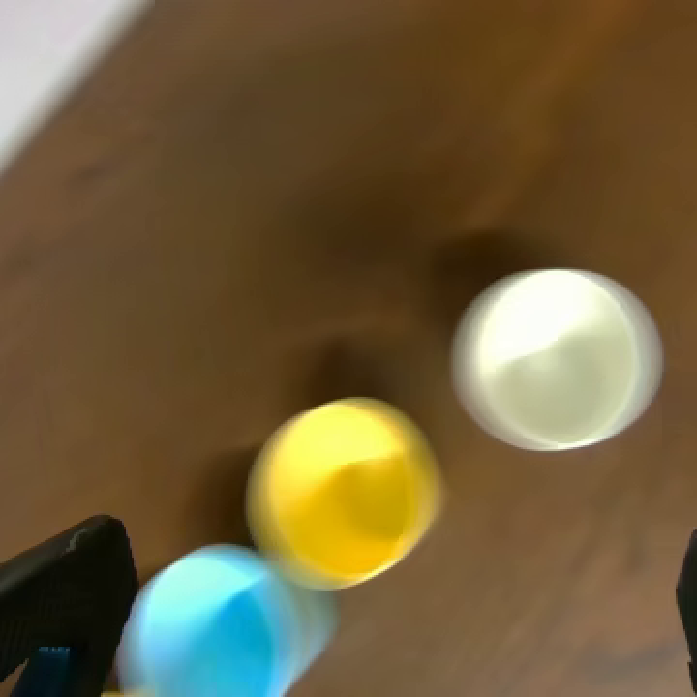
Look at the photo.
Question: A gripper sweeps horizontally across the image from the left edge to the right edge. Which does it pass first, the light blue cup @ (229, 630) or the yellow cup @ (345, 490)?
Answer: the light blue cup

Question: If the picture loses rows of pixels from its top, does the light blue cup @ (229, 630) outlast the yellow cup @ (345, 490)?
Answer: yes

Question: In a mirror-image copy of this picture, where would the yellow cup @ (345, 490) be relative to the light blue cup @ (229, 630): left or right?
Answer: left

